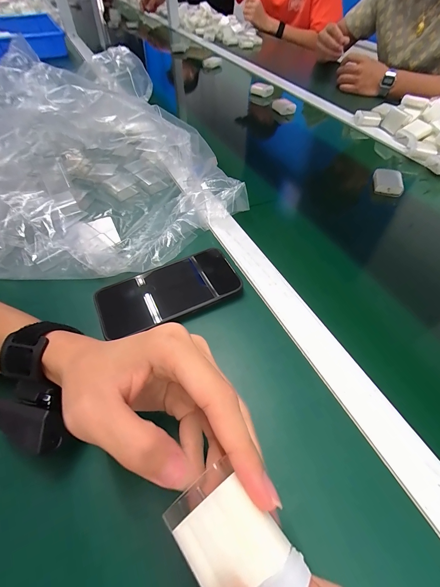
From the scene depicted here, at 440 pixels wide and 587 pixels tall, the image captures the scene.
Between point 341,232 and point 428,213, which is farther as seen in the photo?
point 428,213

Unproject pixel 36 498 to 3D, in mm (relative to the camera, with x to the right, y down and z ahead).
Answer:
(-142, 159, 216)

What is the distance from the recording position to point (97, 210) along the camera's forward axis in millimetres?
436

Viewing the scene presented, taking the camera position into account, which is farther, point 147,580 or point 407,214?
point 407,214

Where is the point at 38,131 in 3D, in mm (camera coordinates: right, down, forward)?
(-257, -230, 397)

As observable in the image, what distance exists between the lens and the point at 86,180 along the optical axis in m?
0.47

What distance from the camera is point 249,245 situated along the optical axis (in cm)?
38.8

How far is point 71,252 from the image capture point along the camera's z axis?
1.135 feet

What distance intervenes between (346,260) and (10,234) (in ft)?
4.34

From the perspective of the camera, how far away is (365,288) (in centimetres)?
139.3

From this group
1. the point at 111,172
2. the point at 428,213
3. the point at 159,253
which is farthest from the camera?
the point at 428,213

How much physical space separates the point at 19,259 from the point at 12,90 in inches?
9.34

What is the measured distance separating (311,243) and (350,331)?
0.49 m

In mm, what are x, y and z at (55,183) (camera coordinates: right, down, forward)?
(-260, -173, 442)

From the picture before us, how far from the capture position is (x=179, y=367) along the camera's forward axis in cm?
15.0

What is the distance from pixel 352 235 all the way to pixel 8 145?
1.27 metres

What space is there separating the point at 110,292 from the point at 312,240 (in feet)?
3.65

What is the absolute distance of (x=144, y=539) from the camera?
0.20 m

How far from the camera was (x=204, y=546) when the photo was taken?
12.3cm

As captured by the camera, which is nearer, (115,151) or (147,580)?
(147,580)

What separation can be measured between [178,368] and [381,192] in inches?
18.90

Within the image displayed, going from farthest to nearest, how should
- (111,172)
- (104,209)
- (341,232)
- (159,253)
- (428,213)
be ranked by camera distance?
(428,213) → (341,232) → (111,172) → (104,209) → (159,253)

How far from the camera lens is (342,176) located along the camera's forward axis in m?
1.06
